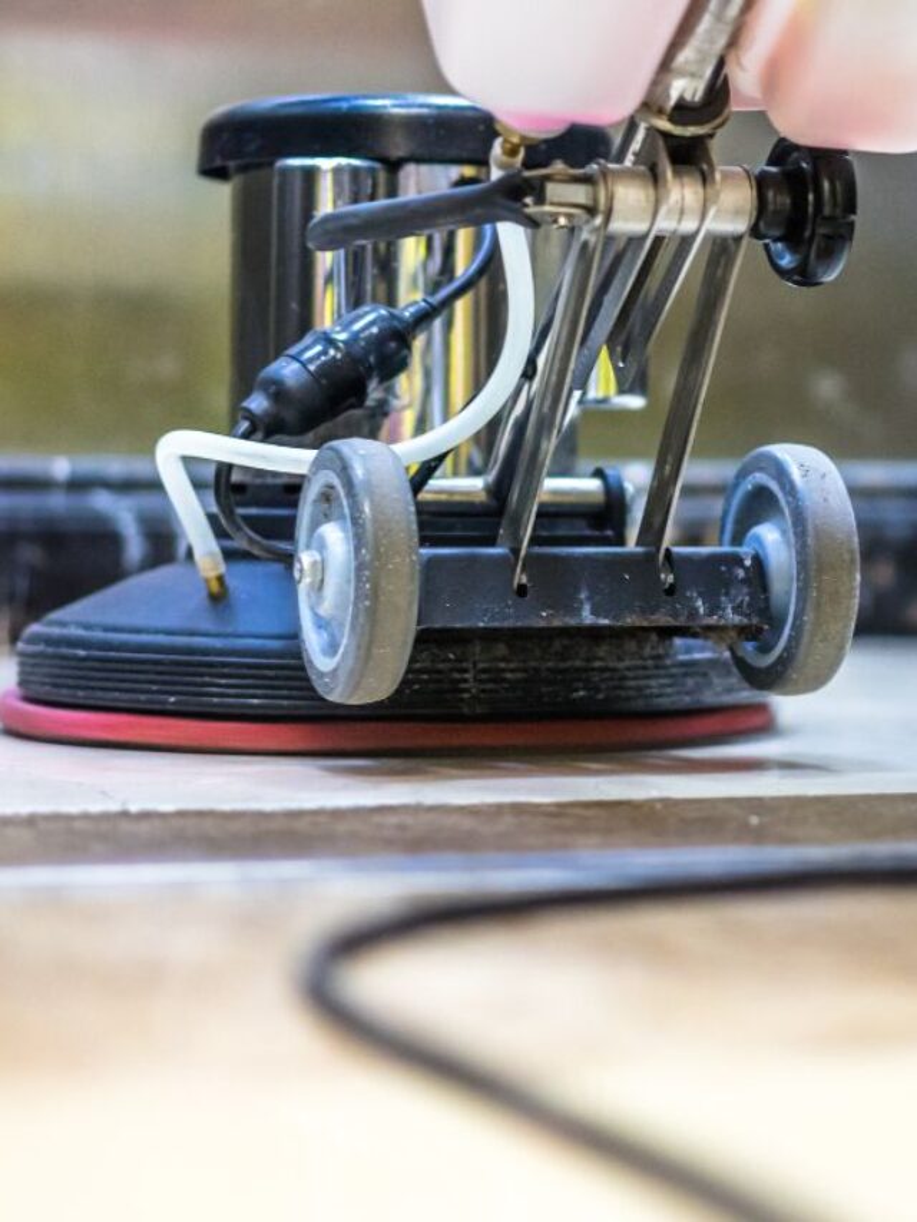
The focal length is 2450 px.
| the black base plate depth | 1.33 meters. |
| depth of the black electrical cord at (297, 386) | 1.34 meters. |
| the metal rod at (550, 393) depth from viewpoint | 1.25 meters. |
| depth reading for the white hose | 1.36 meters. |
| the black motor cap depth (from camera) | 1.42 meters. |
